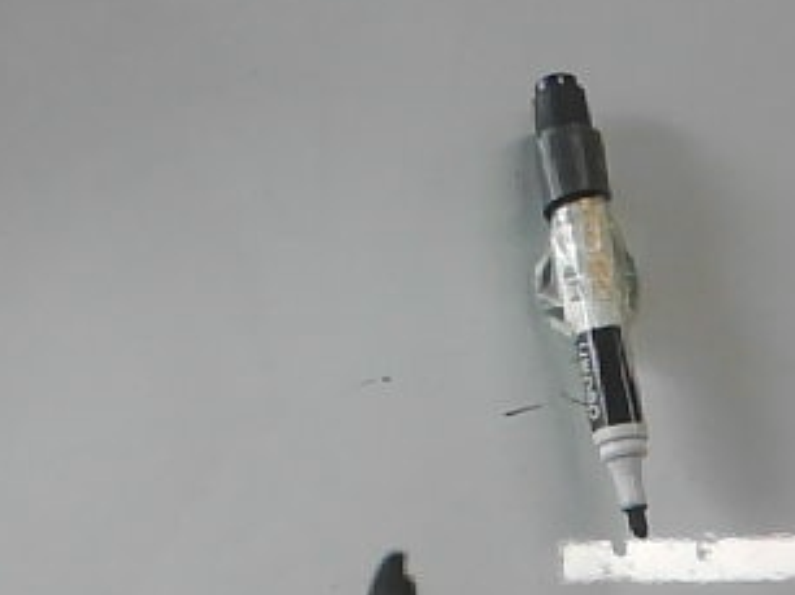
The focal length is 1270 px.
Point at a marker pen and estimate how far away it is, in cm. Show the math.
Location: (593, 302)
Endpoints: (540, 310), (634, 304)
Size in the image = √((634 - 540)² + (310 - 304)²) = 94 px
Actual size ≈ 2.8 cm
Depth = focal length × actual size / size in the image = 1270 × 2.8 / 94 = 37.8 cm
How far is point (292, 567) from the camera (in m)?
0.373
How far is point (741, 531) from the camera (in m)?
0.364
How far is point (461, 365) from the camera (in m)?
0.381
